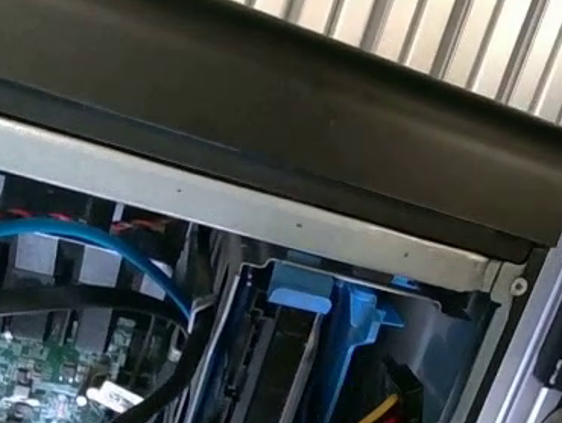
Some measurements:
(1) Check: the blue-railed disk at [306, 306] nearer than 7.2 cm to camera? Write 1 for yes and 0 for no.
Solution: 0
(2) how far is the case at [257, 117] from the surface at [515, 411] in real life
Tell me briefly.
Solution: Just about 31.5 cm.
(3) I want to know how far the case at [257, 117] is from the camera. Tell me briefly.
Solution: About 13.4 cm from the camera.
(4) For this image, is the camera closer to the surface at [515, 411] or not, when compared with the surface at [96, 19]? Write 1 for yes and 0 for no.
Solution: 0
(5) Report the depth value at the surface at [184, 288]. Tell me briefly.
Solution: The camera is 20.8 cm from the surface at [184, 288].
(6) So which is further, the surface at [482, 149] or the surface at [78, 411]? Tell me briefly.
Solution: The surface at [78, 411], I'd say.
